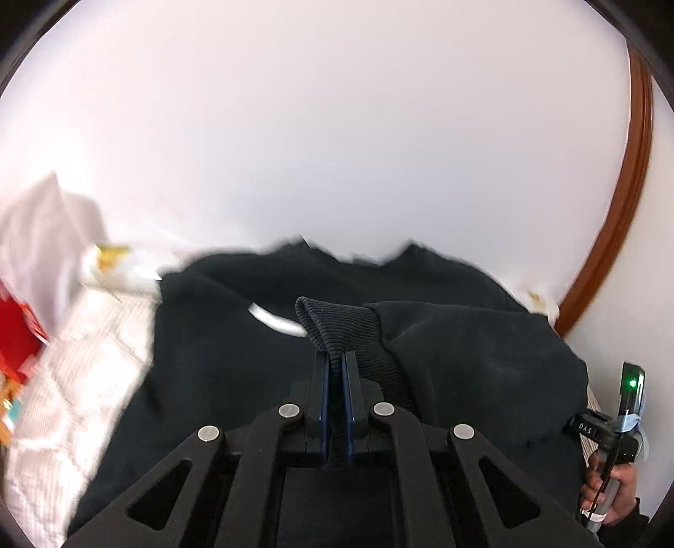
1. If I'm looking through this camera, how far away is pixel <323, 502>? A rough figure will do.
approx. 94 mm
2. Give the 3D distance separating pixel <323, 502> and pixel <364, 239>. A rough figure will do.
approx. 339 mm
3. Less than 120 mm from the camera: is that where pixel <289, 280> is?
no
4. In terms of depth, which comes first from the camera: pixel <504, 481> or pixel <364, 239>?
pixel <504, 481>
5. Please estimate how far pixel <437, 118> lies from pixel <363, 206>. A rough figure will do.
approx. 171 mm
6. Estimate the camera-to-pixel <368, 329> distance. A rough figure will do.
approx. 149 mm
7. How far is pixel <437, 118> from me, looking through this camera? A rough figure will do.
approx. 275 mm
